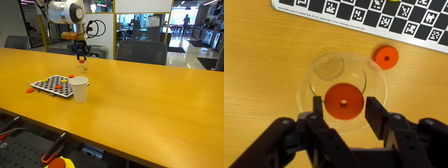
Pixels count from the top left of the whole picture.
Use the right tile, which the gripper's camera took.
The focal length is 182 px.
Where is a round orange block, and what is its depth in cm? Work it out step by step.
Position in the image: (338, 112)
Endpoints: (344, 82), (344, 119)
Apparent size = 119 - 82 = 37 px
Physical size ~ 3.6 cm
Depth = focal length * physical size / apparent size = 182 * 3.6 / 37 = 17.7 cm
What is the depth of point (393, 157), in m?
0.090
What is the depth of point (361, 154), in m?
0.093
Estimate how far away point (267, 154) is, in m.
0.089
